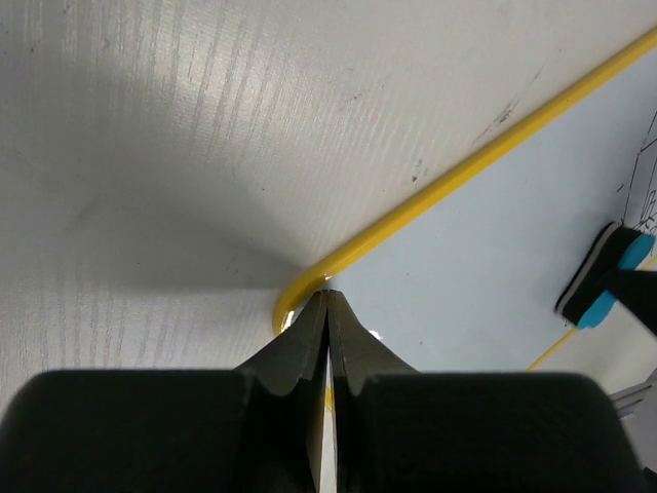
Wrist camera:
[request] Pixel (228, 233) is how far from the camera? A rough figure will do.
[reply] 122 mm
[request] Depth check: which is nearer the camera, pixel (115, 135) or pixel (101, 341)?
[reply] pixel (115, 135)
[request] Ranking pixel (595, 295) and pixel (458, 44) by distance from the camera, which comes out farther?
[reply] pixel (595, 295)
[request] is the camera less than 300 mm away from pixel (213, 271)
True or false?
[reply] true
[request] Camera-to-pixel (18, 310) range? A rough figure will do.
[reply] 103 mm
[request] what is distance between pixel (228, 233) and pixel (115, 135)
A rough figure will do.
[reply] 40 mm
